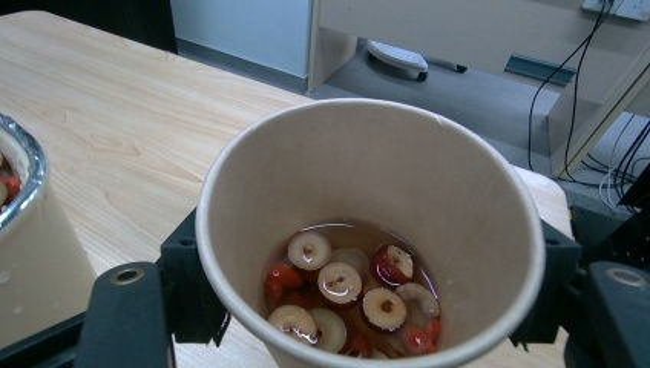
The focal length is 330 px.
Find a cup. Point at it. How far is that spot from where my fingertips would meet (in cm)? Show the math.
Where the fingertips would meet: at (350, 203), depth ≈ 11.2 cm
Cup: at (367, 160), depth ≈ 11.7 cm
Forward = object depth − fingertip depth = 11.7 − 11.2 = 0.5 cm
Right of the fingertips ≈ 0.6 cm
Down from the fingertips ≈ -1.5 cm
Distance = √(forward² + right² + down²) = √(0.5² + 0.6² + (-1.5)²) = 1.7 cm
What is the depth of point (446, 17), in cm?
121.0
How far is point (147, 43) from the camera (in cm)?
153.2
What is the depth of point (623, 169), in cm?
141.3
